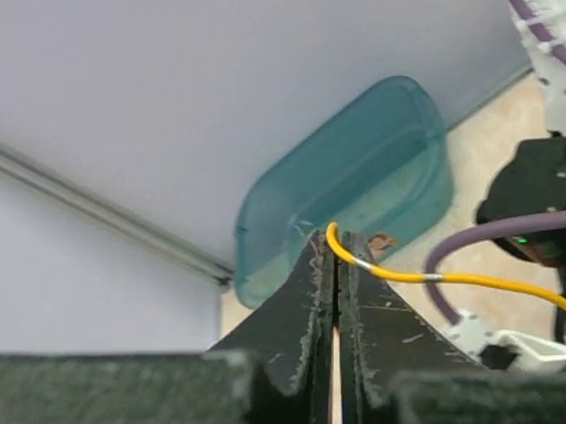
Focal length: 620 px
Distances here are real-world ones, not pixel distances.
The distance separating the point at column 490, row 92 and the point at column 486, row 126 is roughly 6 cm.
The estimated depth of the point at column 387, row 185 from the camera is 88 cm.
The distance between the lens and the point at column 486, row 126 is 78 cm.
